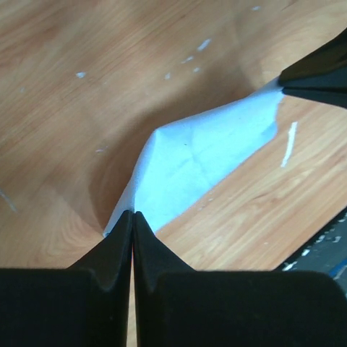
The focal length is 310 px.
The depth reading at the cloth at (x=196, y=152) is 18.7 cm.
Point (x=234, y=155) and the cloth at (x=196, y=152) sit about 3.1 cm from each other.
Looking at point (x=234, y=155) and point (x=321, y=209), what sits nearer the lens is point (x=234, y=155).
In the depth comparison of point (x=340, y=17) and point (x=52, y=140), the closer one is point (x=52, y=140).
